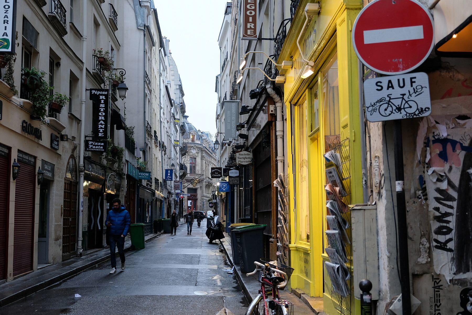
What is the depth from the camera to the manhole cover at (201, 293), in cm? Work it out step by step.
Opposite edges: (193, 293), (207, 293)
True span across the line of sight ~ 25.9 cm
Span in pixels = 207 - 193 = 14 px
Focal length ~ 490 px
Depth = focal length * true span / span in pixels = 490 * 25.9 / 14 = 906.5 cm
